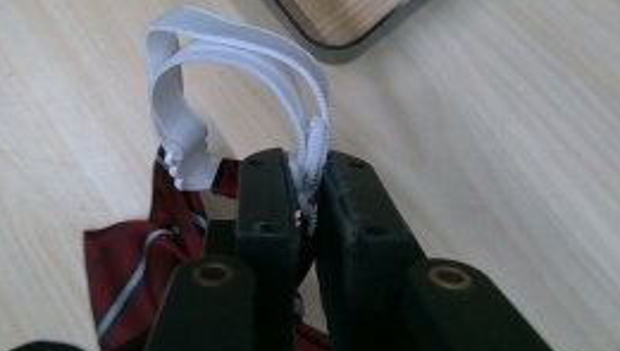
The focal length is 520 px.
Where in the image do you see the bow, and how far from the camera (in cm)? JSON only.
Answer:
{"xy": [129, 285], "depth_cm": 23.9}

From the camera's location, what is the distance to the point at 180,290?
2.67 inches

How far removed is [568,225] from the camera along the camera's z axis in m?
0.245

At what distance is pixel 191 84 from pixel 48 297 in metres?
0.128

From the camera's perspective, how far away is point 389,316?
0.079m

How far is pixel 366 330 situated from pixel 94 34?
23.1 cm

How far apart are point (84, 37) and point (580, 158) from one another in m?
0.245

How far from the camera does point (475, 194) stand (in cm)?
24.7

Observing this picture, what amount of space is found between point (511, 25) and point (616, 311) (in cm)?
13.4

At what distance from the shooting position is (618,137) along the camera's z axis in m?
0.246

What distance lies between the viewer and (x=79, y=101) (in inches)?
9.91

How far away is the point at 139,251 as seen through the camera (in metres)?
0.242

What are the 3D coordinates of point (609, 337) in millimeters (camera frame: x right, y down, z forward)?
(128, 70, 243)

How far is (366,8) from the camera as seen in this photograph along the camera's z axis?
0.243 metres

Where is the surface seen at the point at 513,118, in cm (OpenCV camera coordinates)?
(9.2, -2.6, 24.7)
